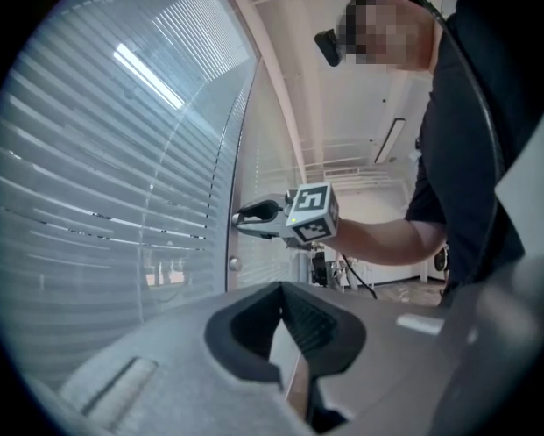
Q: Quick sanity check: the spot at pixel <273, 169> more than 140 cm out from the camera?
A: no
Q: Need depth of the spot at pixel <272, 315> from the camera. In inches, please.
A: 3.5 in
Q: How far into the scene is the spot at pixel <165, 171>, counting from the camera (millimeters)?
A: 167 mm
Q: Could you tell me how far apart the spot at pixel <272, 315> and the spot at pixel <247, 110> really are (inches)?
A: 23.6 in
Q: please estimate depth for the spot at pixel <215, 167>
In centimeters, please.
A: 27.5 cm
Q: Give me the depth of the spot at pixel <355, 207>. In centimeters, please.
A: 324.3 cm
